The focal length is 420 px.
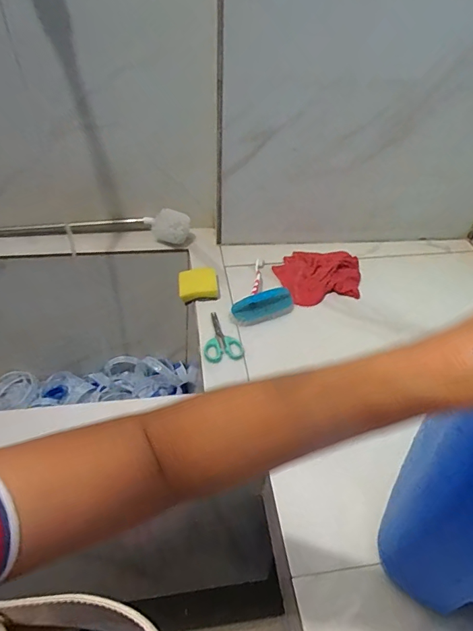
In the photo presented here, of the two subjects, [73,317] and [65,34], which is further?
[73,317]

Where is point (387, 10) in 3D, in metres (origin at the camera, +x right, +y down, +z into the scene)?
(0.248, -0.499, 0.695)

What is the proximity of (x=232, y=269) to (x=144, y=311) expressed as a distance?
29.7 cm

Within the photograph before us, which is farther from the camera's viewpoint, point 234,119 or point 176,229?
point 176,229

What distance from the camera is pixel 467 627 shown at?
1.509ft

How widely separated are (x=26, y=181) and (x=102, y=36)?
1.228 ft

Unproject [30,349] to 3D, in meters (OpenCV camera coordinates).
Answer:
(-0.524, 0.087, 1.079)

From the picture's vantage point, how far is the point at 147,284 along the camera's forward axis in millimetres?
1014

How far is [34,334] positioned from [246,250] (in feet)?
1.88

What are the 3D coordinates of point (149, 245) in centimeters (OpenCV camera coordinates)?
(-19.7, -16.1, 96.7)

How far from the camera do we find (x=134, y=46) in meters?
0.70

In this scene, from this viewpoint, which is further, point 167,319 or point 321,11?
point 167,319

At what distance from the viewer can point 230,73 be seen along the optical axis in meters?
0.71

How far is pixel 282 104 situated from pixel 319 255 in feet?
1.04

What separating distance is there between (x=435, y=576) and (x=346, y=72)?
2.495 ft

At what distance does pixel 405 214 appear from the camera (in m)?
0.95

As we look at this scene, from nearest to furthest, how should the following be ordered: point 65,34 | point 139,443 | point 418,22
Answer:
point 139,443 < point 65,34 < point 418,22

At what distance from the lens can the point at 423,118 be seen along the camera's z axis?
827mm

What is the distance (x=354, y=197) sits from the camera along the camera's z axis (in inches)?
36.15

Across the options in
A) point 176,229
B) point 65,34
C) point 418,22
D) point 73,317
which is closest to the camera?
point 65,34

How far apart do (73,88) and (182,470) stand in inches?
29.40

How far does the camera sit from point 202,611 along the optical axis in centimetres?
104.6

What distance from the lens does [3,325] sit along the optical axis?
1.03 meters
